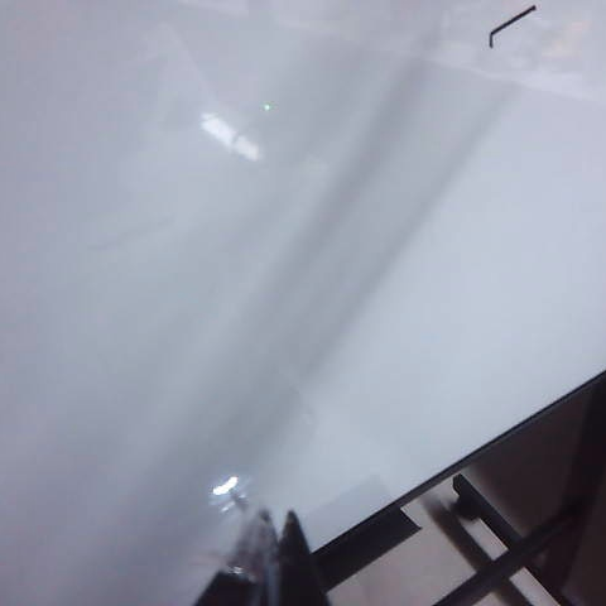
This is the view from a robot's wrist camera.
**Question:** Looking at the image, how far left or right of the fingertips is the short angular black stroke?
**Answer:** 11.3 cm right

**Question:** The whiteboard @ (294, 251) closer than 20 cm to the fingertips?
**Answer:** nope

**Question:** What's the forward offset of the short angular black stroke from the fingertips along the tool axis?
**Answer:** around 31.4 cm

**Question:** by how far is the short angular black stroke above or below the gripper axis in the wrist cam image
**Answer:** 6.1 cm up

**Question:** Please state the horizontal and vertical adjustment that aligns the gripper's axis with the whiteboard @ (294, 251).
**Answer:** 1.5 cm left, then 6.1 cm down

